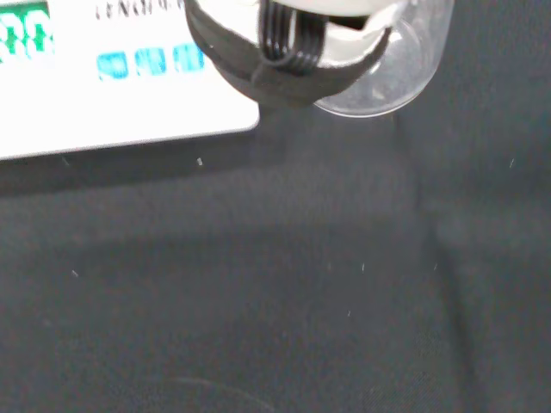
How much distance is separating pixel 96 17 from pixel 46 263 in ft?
0.351

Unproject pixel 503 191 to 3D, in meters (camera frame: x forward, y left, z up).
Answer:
(0.244, -0.104, 0.007)

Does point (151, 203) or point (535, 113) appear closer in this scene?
point (151, 203)

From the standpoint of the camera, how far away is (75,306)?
8.52 inches

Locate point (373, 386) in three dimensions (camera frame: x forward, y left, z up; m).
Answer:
(0.208, -0.037, -0.071)

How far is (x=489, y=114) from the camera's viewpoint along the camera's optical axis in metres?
0.264

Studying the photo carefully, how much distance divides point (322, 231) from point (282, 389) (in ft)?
0.224

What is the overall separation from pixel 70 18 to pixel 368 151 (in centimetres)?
14.5

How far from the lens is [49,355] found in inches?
8.22

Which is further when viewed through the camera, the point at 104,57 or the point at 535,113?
the point at 535,113

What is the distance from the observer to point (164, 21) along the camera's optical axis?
0.751 ft

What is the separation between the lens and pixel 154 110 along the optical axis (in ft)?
0.751

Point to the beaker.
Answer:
[405, 74]

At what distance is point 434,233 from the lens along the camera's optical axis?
23.4 cm

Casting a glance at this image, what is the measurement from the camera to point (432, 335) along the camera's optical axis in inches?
8.52

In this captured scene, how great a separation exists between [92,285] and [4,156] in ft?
0.232

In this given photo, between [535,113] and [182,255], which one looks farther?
[535,113]

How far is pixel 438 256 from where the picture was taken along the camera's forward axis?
0.753ft
